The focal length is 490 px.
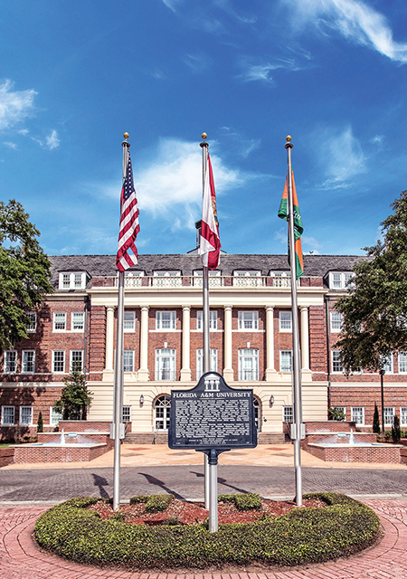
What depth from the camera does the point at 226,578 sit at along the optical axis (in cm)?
802

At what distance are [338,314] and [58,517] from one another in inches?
1381

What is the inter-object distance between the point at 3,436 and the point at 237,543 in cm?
3637

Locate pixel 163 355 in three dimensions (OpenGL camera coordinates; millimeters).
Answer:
(-3307, -5462, -40562)

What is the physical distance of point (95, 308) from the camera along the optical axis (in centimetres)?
4084

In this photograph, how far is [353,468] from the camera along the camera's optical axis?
22.3 meters

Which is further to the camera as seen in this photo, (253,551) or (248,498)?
(248,498)

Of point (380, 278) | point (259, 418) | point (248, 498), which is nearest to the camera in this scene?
point (248, 498)

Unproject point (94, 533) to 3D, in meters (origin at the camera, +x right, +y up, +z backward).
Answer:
(-1.99, -4.45, -9.01)

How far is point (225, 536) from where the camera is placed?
28.5ft

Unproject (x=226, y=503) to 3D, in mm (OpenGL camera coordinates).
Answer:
(586, -5433, -12539)

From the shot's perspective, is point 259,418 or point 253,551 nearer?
point 253,551

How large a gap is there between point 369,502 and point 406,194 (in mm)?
18609

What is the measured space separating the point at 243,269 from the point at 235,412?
110ft

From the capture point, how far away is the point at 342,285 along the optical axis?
142 feet

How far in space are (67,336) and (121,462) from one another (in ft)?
62.1

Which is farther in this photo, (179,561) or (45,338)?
(45,338)

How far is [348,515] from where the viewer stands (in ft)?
32.7

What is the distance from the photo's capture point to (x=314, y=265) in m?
46.1

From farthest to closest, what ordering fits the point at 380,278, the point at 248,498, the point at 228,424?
the point at 380,278, the point at 248,498, the point at 228,424

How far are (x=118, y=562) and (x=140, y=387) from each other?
102ft

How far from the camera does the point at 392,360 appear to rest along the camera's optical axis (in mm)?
41469

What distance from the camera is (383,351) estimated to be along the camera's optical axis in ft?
92.3
